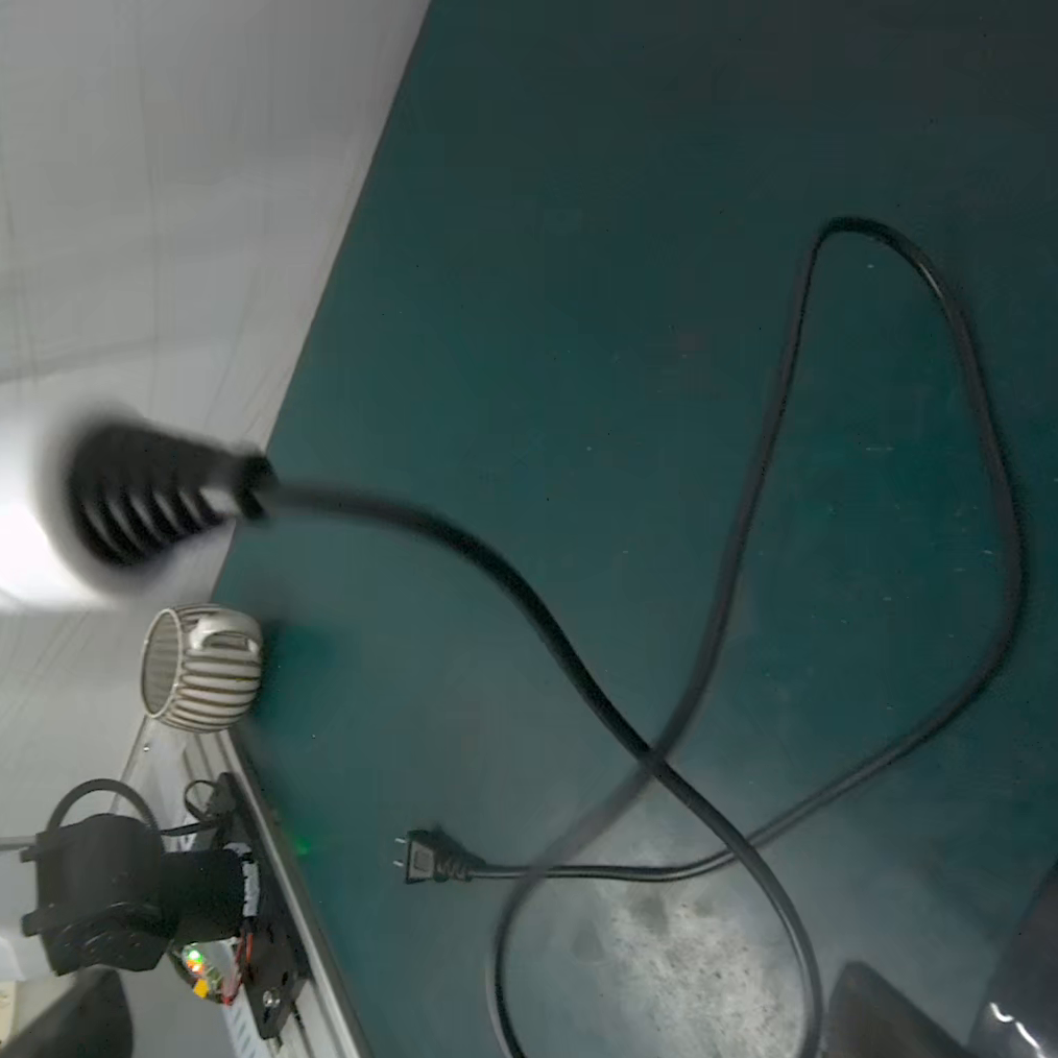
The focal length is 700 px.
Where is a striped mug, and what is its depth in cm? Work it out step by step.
Position in the image: (205, 641)
Endpoints: (198, 732), (205, 605)
Span in pixels = √((205 - 198)² + (732 - 605)²) = 127 px
Physical span ≈ 10.1 cm
Distance = focal length · physical span / span in pixels = 700 · 10.1 / 127 = 55.7 cm
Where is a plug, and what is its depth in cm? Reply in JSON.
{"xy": [434, 858], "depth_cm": 41.0}
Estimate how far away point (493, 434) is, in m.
0.445
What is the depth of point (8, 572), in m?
0.115
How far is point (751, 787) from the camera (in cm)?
28.5
